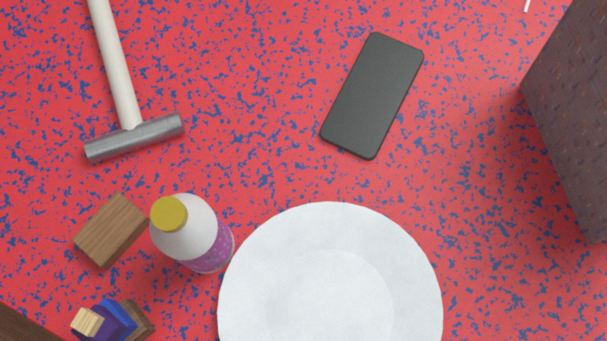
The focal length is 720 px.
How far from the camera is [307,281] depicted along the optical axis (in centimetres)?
76.3

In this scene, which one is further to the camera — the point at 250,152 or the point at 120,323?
the point at 250,152

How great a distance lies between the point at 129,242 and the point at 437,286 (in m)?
0.333

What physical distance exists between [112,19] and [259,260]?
334 mm

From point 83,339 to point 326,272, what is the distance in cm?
25.5

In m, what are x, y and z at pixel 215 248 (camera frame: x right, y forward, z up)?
(-0.085, 0.692, -0.076)

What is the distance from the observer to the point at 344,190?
2.592 feet

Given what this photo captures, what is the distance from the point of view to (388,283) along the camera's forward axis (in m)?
0.757

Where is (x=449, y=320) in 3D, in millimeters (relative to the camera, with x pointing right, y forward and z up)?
(153, 748, -157)

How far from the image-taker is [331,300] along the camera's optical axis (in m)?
0.756

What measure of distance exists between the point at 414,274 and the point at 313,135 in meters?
0.191

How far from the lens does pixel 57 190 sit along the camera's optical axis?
2.652 ft

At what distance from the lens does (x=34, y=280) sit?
0.783m

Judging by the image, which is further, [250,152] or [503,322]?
[250,152]

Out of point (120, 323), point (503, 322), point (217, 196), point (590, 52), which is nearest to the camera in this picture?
point (590, 52)

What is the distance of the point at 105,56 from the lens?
0.822m

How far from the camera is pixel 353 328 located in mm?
748
